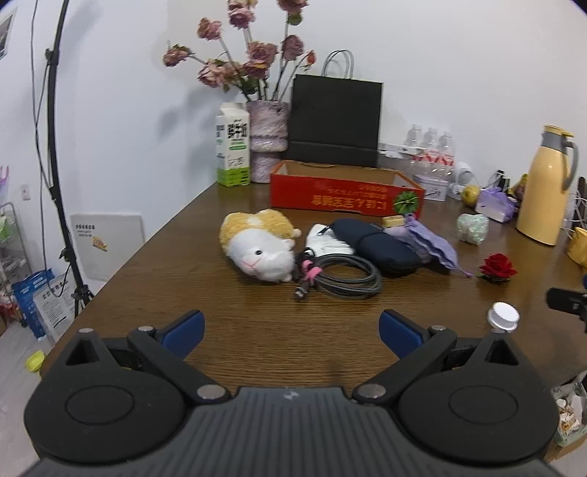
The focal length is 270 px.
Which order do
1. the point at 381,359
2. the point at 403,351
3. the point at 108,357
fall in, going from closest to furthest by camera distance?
the point at 108,357, the point at 403,351, the point at 381,359

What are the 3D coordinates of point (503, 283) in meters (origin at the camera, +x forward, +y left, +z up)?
(0.321, -0.321, -0.059)

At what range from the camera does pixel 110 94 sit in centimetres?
74.1

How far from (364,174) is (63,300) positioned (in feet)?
4.649

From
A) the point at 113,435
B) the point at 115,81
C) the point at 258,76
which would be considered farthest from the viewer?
the point at 115,81

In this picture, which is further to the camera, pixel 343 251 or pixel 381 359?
pixel 343 251

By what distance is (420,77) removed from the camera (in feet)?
2.349

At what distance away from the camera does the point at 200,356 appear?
0.672 feet

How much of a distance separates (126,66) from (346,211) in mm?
932

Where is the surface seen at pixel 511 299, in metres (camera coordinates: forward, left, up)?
(0.283, -0.305, -0.077)

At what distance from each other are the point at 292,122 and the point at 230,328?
0.631 metres

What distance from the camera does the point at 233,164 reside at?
0.707 meters

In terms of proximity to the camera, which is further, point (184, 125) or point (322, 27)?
point (184, 125)

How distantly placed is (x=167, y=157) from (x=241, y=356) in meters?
0.852

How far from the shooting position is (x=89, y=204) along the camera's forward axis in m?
0.922

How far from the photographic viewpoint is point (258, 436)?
4.4cm

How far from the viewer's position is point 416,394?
54 millimetres

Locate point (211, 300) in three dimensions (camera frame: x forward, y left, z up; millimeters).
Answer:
(276, 85, -58)

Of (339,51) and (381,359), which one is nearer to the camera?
(381,359)

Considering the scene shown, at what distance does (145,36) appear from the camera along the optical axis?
0.654m

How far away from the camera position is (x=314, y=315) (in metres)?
0.263

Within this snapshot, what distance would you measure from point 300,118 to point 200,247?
0.501m

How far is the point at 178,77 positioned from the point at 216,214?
0.594 metres
